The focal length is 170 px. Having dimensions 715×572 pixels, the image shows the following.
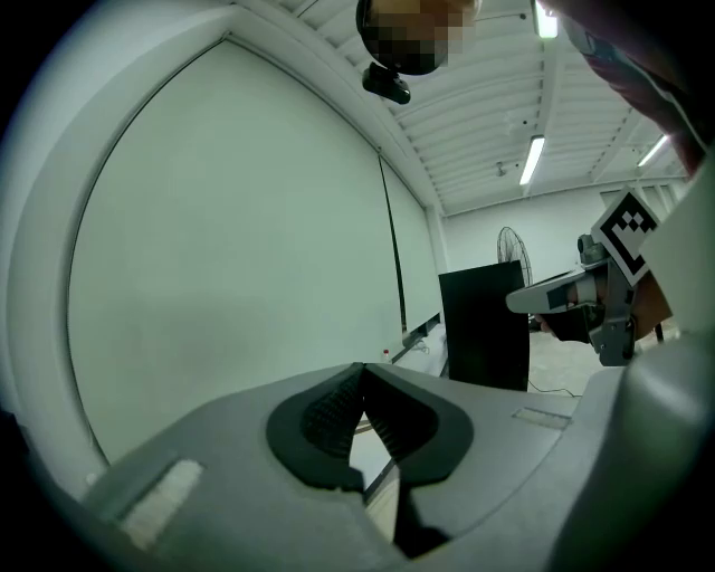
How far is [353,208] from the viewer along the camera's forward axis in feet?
3.33

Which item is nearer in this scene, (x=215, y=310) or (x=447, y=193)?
(x=215, y=310)

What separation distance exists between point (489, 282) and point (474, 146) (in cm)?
238.5

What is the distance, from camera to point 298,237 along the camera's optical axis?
26.16 inches

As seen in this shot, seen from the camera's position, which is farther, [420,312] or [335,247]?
[420,312]

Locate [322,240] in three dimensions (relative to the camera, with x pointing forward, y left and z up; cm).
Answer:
(76.8, 17.4, 20.7)

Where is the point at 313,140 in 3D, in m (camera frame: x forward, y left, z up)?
(0.787, 0.268, 0.843)

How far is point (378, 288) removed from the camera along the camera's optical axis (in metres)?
1.12

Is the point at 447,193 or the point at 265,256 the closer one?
the point at 265,256

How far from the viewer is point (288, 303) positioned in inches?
23.38

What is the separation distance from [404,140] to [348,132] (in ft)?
3.04

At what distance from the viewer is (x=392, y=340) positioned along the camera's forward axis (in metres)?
1.20

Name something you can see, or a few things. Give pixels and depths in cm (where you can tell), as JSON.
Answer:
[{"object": "pedestal fan", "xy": [511, 244], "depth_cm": 113.1}, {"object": "ribbed ceiling", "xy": [480, 99]}]

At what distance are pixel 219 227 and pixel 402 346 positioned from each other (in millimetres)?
1401

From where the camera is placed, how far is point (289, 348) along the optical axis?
0.57 metres

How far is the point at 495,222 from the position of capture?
9.424 ft

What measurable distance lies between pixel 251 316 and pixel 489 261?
12.741ft

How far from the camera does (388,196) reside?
1.52 metres
